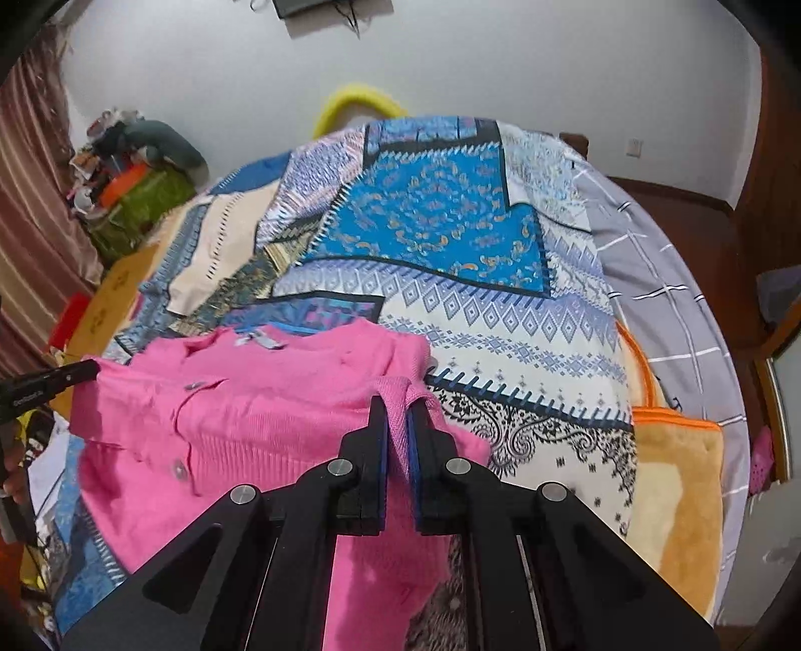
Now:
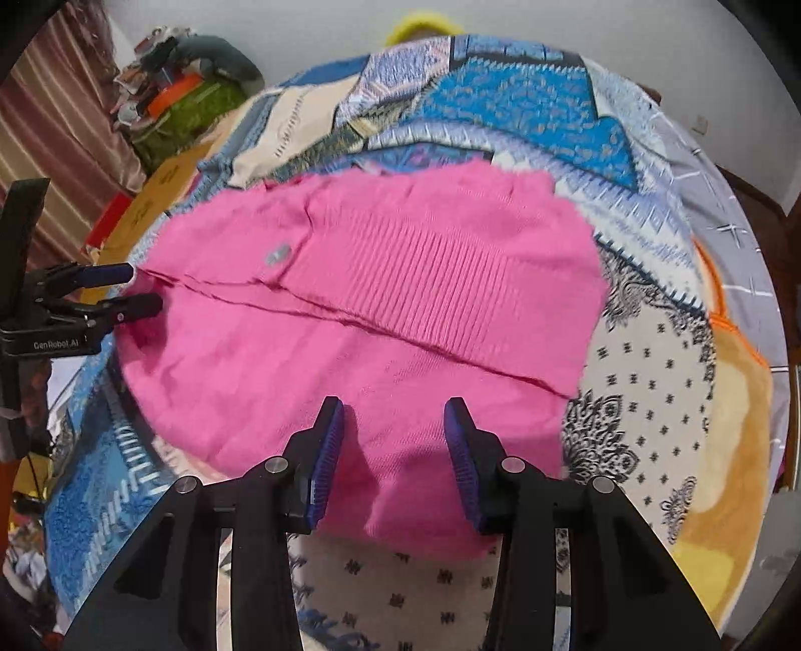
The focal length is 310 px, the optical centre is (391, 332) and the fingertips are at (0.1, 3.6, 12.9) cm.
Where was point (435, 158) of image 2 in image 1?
[328, 315]
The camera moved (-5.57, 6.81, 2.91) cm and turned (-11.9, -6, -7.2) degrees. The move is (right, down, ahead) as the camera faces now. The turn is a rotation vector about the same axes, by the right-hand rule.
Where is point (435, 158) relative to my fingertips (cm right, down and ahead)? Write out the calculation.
Same point in image 1: (328, 315)
Lens distortion: too large to triangulate
Estimated depth ≈ 21.8 cm
Right of the camera ≈ 3.5 cm
Down from the camera ≈ -13.8 cm
Offset = (right, down, depth) − fingertips = (3.5, -13.8, 21.8) − (0.1, 3.6, 12.9) = (3.4, -17.4, 8.9) cm
Would closing now pinch that exact spot? no
